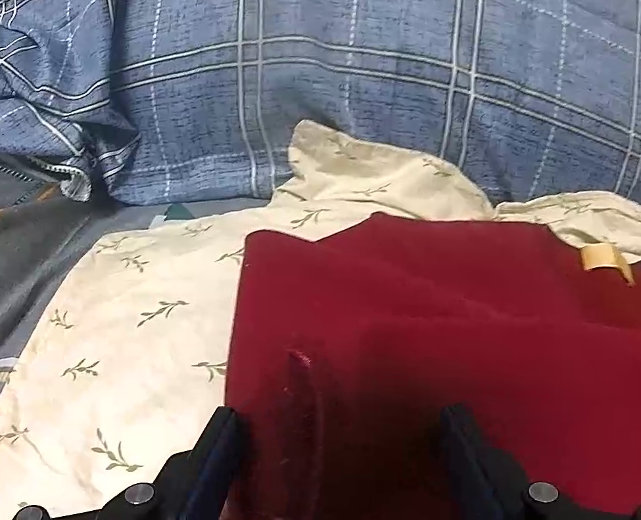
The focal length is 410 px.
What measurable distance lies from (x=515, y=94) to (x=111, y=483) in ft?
1.016

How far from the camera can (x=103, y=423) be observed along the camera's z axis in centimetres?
13.5

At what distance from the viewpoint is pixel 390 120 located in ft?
0.843

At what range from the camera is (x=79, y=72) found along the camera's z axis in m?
0.236

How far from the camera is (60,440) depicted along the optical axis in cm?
12.8

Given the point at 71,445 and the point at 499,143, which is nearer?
the point at 71,445

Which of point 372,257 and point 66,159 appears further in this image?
point 66,159

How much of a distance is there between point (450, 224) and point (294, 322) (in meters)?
0.120

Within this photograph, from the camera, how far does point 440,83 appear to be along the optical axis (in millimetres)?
242

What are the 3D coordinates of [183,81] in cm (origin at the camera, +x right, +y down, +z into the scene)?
(-9.9, -13.0, 26.0)

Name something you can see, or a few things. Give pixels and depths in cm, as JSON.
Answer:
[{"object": "big blue plaid pillow", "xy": [401, 58], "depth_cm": 23.9}, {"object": "dark red garment", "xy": [499, 387], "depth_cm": 11.3}, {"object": "cream leaf-print pillow", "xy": [125, 333], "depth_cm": 17.3}]

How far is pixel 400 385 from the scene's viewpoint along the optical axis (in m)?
0.114

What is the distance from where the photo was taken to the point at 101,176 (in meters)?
0.276

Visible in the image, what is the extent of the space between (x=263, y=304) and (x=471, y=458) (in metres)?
0.091

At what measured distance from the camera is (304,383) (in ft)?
0.381

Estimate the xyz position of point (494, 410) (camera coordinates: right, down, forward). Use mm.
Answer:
(53, 45, 109)

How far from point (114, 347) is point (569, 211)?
299 mm

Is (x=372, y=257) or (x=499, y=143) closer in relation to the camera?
(x=372, y=257)
